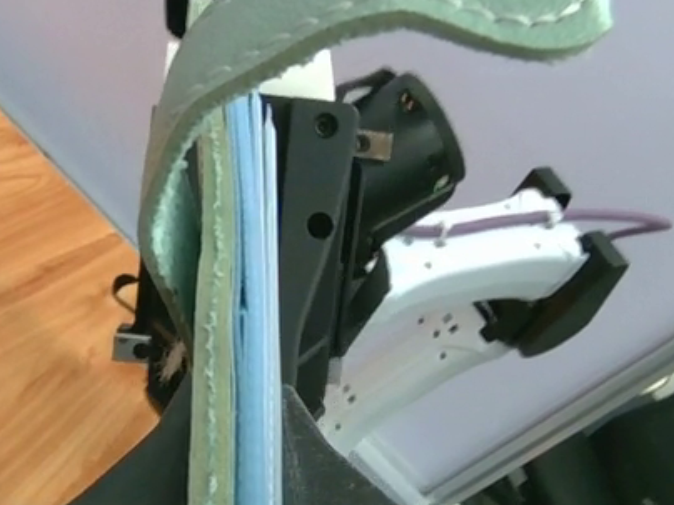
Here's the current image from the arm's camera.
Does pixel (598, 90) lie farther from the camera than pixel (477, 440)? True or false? False
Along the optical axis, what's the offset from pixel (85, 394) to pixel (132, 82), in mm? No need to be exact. 240
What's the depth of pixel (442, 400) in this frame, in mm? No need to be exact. 945
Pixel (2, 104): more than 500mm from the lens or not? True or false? True
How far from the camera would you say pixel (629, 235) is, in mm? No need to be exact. 833
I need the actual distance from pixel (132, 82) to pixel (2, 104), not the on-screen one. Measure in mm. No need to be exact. 212
